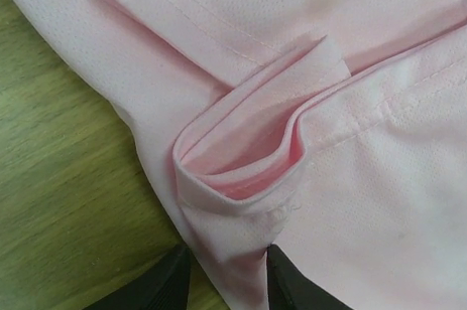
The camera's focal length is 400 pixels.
gripper to the pink t-shirt at (401, 159): go left or go right?
right
How far to go forward till I'm level with the pink t-shirt at (401, 159)? In cm, please. Leave out the unit.
3.2
